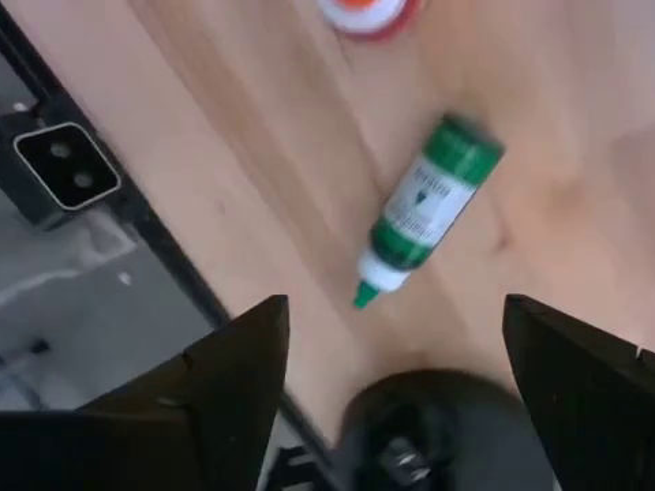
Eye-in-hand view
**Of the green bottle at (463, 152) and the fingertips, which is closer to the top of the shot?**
the green bottle at (463, 152)

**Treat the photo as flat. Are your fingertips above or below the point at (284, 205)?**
below

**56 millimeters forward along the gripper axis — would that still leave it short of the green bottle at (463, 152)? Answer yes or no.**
yes

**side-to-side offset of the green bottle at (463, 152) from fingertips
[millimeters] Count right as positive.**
+33

